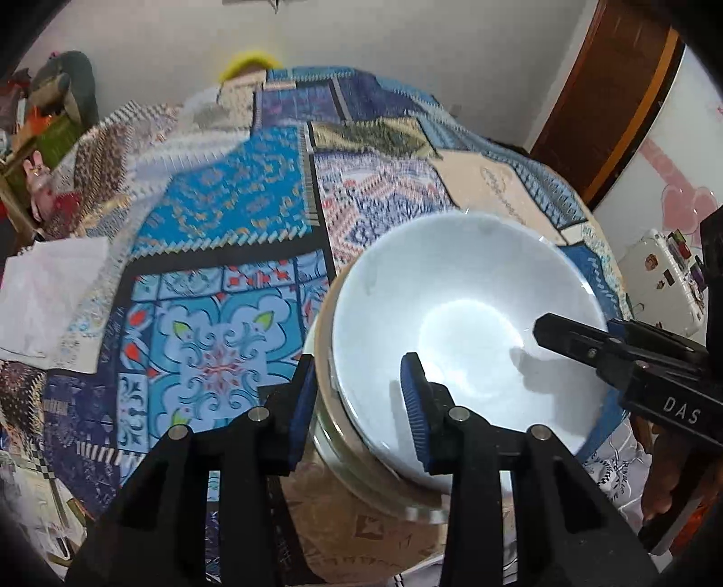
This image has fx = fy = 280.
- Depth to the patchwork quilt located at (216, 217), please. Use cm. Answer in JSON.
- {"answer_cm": 26.4}
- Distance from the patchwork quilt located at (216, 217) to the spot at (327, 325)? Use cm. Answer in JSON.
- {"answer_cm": 22.1}
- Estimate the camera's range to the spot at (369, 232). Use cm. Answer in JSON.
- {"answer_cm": 25.8}
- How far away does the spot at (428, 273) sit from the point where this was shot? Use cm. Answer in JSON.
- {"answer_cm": 15.2}
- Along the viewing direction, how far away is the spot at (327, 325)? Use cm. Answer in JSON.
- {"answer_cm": 12.4}
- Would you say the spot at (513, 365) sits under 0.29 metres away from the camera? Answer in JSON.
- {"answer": true}
